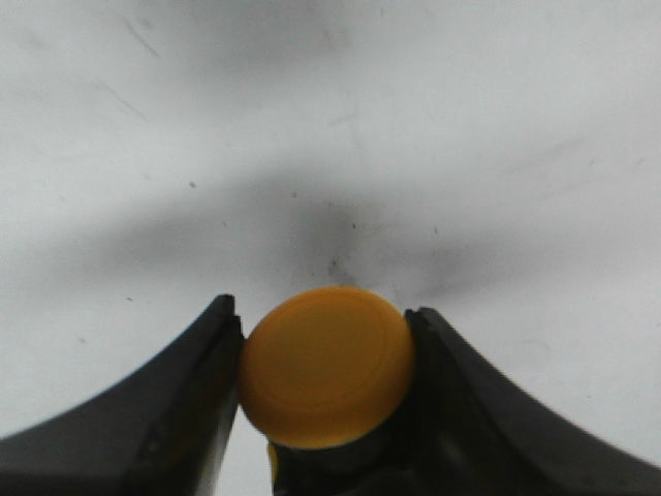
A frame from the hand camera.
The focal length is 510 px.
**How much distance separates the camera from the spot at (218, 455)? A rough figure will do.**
10 cm.

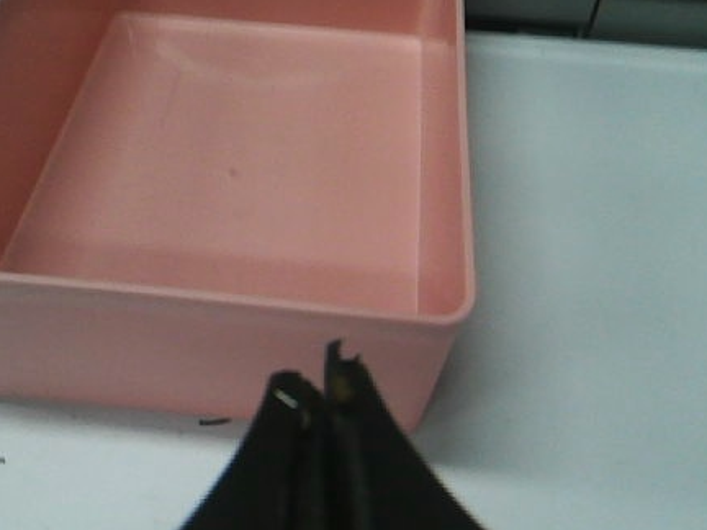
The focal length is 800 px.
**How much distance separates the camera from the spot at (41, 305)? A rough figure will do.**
30 cm.

